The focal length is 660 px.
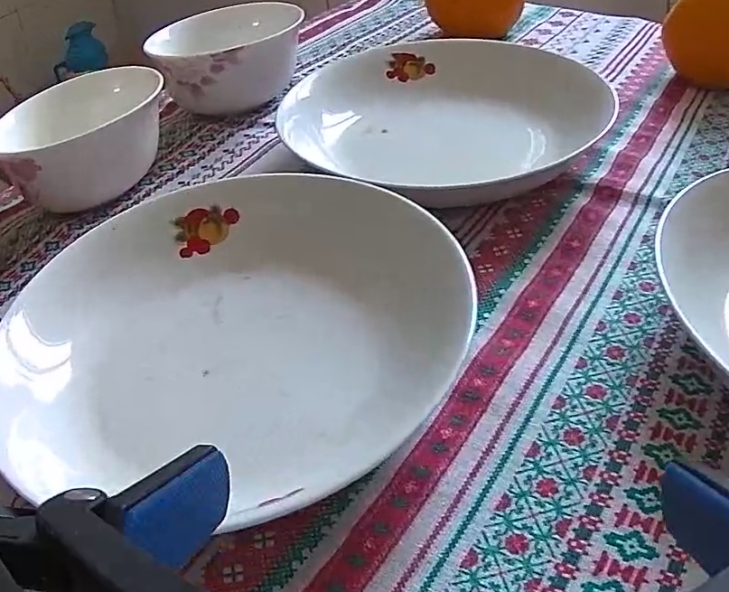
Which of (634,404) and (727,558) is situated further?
(634,404)

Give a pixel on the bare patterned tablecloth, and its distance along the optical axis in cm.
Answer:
(562,405), 21.8 cm

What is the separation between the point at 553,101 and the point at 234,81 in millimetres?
194

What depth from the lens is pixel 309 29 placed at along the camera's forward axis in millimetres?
568

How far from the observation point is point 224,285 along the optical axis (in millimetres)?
283

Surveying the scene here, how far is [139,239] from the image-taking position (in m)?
0.29

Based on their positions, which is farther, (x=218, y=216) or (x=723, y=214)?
(x=218, y=216)

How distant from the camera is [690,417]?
20.5 cm

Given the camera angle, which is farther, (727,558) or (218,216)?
(218,216)

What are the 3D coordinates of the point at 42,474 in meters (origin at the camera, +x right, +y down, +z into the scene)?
(-0.103, 0.055, 0.189)

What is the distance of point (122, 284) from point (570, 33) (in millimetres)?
416

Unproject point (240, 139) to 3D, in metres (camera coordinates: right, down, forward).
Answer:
(-0.077, -0.095, 0.402)

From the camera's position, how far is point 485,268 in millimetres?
278

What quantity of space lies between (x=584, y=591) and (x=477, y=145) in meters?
0.26

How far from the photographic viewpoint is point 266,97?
424 millimetres

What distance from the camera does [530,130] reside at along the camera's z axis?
372mm

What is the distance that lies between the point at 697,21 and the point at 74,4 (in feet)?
5.96

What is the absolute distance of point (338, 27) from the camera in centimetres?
56.5
